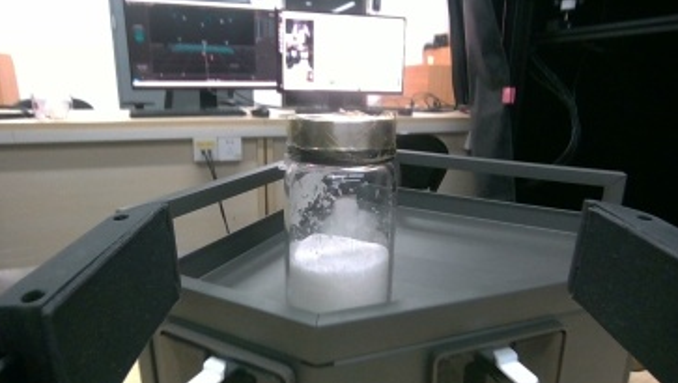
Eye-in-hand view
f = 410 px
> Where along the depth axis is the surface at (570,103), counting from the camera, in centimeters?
Somewhere near 142.0 cm.
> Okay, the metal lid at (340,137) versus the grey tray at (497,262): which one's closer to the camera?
The metal lid, by the look of it.
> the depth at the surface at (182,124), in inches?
56.6 in, roughly.
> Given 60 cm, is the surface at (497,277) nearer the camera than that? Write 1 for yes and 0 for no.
1
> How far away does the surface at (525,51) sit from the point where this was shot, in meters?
It's 1.425 m away.
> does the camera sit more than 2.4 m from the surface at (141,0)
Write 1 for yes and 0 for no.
0
